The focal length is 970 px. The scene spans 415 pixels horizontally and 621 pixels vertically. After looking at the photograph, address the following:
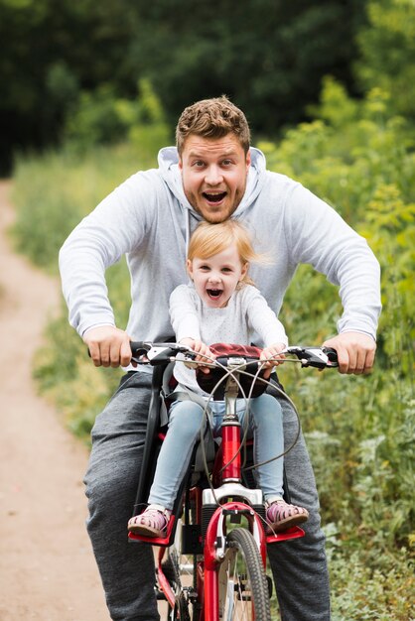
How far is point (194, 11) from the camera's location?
92.1 feet

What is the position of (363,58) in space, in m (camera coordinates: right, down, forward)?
(3.79, -6.13, 23.45)

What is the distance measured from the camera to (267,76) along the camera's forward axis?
25.3m

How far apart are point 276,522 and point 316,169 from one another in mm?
5996

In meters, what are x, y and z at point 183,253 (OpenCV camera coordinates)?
(-0.09, -0.21, 3.57)

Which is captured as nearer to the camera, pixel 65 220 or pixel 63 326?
pixel 63 326

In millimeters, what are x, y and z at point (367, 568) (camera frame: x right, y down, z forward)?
(741, 1196, 4473)

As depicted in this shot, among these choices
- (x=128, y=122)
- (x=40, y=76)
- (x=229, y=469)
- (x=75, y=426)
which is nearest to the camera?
(x=229, y=469)

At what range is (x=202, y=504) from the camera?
3.34m

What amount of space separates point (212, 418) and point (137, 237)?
75 cm

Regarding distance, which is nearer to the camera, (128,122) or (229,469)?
(229,469)

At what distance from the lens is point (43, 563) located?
17.7 ft

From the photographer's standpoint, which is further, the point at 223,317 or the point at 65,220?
the point at 65,220

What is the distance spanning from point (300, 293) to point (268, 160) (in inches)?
118

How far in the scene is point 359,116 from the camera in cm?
2073

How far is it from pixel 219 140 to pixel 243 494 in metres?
1.24

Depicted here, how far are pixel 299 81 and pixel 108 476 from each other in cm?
2275

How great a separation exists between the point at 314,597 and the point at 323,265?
119cm

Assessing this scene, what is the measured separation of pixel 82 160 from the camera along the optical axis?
82.6 ft

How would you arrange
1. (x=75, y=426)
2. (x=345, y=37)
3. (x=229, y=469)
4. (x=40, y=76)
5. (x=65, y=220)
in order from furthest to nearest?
1. (x=40, y=76)
2. (x=345, y=37)
3. (x=65, y=220)
4. (x=75, y=426)
5. (x=229, y=469)

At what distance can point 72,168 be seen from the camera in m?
23.2

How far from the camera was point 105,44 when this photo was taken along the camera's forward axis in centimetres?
4078

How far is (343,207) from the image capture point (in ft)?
22.7
